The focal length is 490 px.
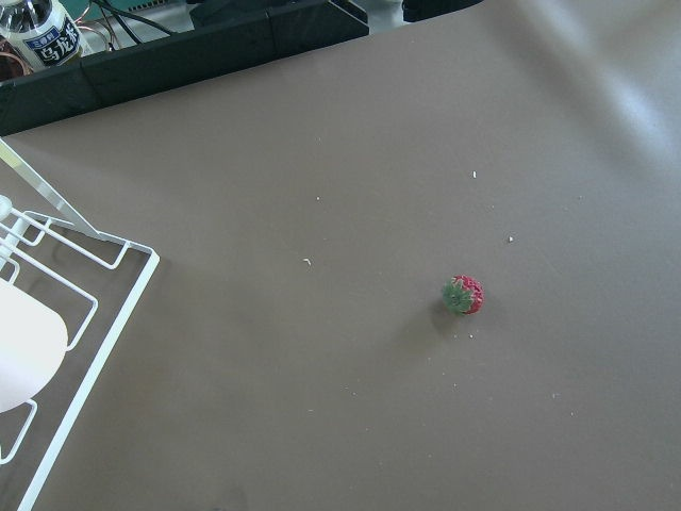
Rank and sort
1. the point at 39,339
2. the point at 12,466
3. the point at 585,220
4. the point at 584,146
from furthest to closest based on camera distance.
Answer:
1. the point at 584,146
2. the point at 585,220
3. the point at 12,466
4. the point at 39,339

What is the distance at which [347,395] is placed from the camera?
1.242 feet

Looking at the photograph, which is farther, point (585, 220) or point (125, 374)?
point (585, 220)

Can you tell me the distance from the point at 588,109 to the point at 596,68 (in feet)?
0.186

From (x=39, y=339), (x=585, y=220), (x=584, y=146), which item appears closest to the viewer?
(x=39, y=339)

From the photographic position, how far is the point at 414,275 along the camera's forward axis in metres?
0.419

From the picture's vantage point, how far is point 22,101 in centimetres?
47.0

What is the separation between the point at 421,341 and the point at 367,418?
74 millimetres

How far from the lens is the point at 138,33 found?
22.71 inches

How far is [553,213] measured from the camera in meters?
0.441

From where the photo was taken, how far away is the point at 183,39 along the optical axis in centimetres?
47.5

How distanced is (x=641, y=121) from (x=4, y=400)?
22.44 inches

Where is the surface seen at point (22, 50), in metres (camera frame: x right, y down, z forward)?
(-0.297, -0.194, 0.458)

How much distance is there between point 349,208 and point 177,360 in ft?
0.639

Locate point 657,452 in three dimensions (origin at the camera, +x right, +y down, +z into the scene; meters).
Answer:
(0.229, 0.141, 0.357)

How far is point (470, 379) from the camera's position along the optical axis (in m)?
0.382

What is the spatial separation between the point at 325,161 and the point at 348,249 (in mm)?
96

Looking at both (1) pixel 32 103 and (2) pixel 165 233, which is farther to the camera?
(1) pixel 32 103

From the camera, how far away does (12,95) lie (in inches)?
18.17

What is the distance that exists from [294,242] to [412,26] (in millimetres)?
289

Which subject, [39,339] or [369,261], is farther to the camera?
[369,261]

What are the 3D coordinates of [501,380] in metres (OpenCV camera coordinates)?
(0.124, 0.094, 0.381)

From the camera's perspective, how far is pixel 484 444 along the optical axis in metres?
0.362
